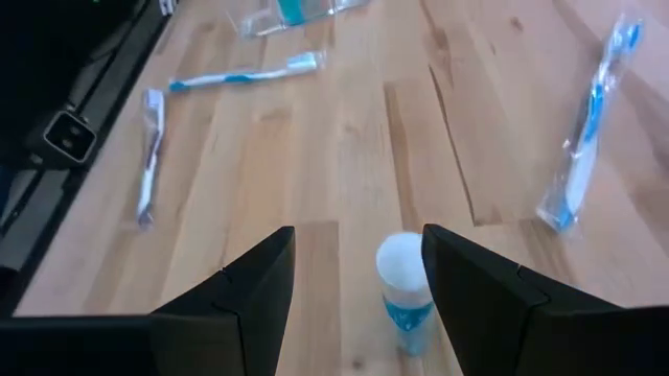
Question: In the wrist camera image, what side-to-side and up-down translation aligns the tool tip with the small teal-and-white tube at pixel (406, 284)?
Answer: 0.017 meters right, then 0.025 meters down

